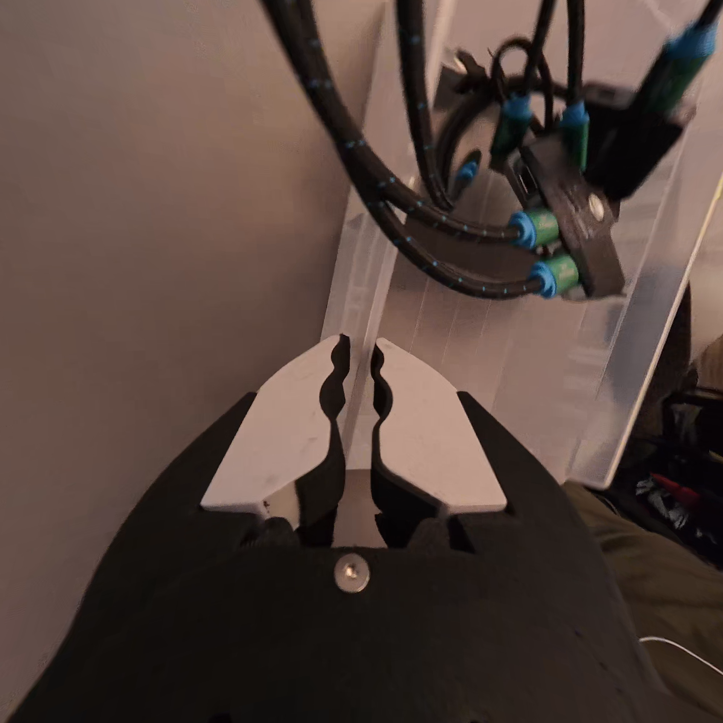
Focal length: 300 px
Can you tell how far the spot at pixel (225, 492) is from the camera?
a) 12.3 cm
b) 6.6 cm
b) 6.6 cm
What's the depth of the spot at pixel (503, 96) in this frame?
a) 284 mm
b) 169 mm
b) 169 mm
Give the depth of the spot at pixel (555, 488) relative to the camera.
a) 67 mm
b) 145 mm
a) 67 mm
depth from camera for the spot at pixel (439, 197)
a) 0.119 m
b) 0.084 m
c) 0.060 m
a) 0.119 m
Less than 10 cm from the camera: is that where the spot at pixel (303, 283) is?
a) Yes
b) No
b) No
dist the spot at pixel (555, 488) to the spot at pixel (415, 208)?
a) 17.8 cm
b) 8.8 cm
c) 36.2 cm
b) 8.8 cm
